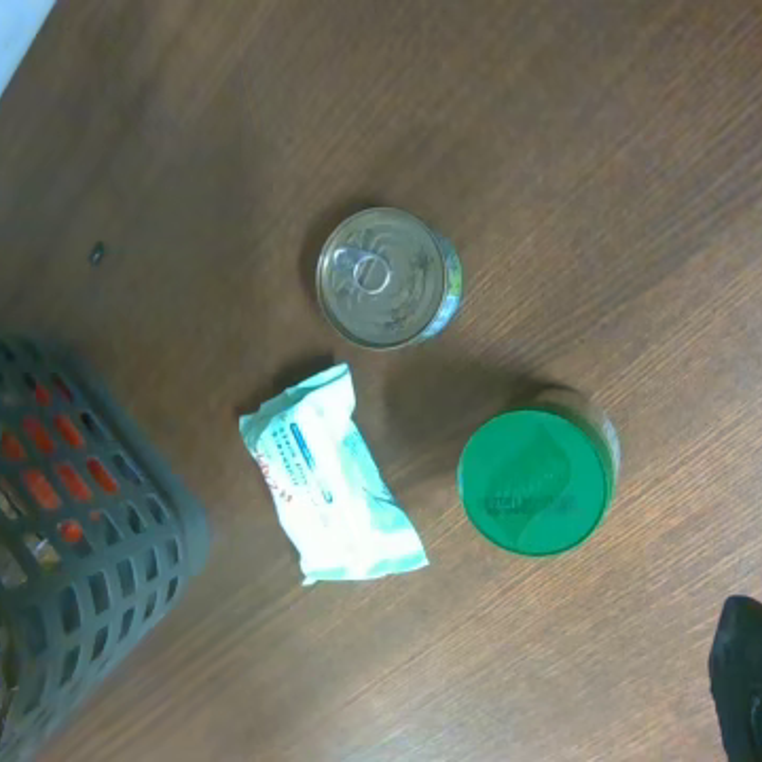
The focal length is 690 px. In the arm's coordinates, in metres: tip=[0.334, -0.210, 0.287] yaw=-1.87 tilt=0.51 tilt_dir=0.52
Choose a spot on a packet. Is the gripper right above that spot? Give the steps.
Packet: pixel (343, 519)
Spot straight below the gripper: (561, 419)
Gap right in the image ≈ -0.122 m
Gap up in the image ≈ -0.070 m
Image right, in the arm's axes = (cos(yaw), sin(yaw)) = (cos(-1.87), sin(-1.87)) = (-0.295, -0.956)
Image up, in the arm's axes = (-sin(yaw), cos(yaw)) = (0.956, -0.295)
Move = gap right × image right + gap up × image up = -0.122 × (-0.295, -0.956) + (-0.070) × (0.956, -0.295) = (-0.031, 0.137) m
Goal = tip + move = (0.334, -0.210) + (-0.031, 0.137) = (0.303, -0.073) m
Distance to move = √((-0.031)² + 0.137²) = 0.140 m
Lined up (within 0.02 m)? 0.140 ≥ 0.02, so no
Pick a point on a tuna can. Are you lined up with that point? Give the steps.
Tuna can: pixel (390, 276)
Spot straight below the gripper: (561, 419)
Gap right in the image ≈ -0.096 m
Gap up in the image ≈ 0.064 m
Image right, in the arm's axes = (cos(yaw), sin(yaw)) = (cos(-1.87), sin(-1.87)) = (-0.295, -0.956)
Image up, in the arm's axes = (-sin(yaw), cos(yaw)) = (0.956, -0.295)
Move = gap right × image right + gap up × image up = -0.096 × (-0.295, -0.956) + 0.064 × (0.956, -0.295) = (0.090, 0.073) m
Goal = tip + move = (0.334, -0.210) + (0.090, 0.073) = (0.424, -0.137) m
Distance to move = √(0.090² + 0.073²) = 0.116 m
Lined up (within 0.02 m)? 0.116 ≥ 0.02, so no
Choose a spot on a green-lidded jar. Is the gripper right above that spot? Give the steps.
Green-lidded jar: pixel (540, 454)
Spot straight below the gripper: (561, 419)
Gap right in the image ≈ -0.009 m
Gap up in the image ≈ -0.016 m
Image right, in the arm's axes = (cos(yaw), sin(yaw)) = (cos(-1.87), sin(-1.87)) = (-0.295, -0.956)
Image up, in the arm's axes = (-sin(yaw), cos(yaw)) = (0.956, -0.295)
Move = gap right × image right + gap up × image up = -0.009 × (-0.295, -0.956) + (-0.016) × (0.956, -0.295) = (-0.013, 0.013) m
Goal = tip + move = (0.334, -0.210) + (-0.013, 0.013) = (0.321, -0.197) m
Distance to move = √((-0.013)² + 0.013²) = 0.018 m
Lined up (within 0.02 m)? 0.018 < 0.02, so yes
